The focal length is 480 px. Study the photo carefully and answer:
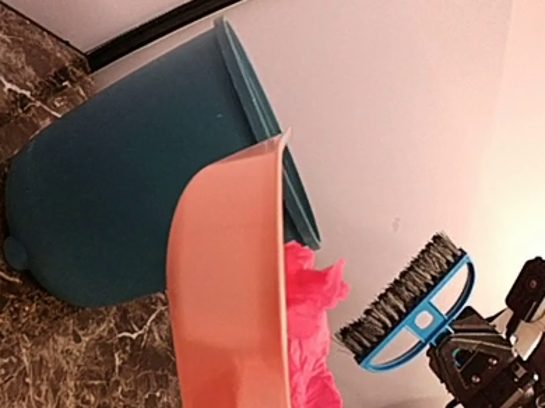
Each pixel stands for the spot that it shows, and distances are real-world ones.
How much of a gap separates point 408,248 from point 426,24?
0.400m

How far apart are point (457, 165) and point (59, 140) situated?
0.630 m

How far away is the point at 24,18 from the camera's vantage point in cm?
64.9

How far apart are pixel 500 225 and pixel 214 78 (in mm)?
606

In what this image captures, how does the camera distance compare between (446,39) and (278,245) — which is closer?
(278,245)

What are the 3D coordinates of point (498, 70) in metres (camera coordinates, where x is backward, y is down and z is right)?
(-0.775, -0.243, 0.403)

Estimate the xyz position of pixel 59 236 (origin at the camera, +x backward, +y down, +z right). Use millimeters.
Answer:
(-390, 27, -186)

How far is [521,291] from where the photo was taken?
0.382 metres

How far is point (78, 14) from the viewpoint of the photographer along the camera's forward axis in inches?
28.52

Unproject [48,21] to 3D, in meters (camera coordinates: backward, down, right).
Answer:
(-0.698, -0.309, -0.366)

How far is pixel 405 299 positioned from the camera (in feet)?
0.985

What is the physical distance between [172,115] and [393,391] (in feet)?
2.065

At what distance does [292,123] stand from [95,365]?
0.517 meters

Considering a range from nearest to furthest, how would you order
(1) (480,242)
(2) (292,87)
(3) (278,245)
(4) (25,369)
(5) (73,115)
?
(3) (278,245)
(4) (25,369)
(5) (73,115)
(1) (480,242)
(2) (292,87)

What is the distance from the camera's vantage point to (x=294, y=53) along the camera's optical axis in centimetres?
82.9

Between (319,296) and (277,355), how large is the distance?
55mm

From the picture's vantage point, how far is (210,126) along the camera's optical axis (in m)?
0.356

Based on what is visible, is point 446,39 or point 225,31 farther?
point 446,39

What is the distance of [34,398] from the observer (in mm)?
363

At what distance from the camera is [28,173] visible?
0.403 metres

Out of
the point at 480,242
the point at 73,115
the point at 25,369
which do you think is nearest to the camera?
the point at 25,369

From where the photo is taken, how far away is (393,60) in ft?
2.634

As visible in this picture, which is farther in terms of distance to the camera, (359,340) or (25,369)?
(25,369)
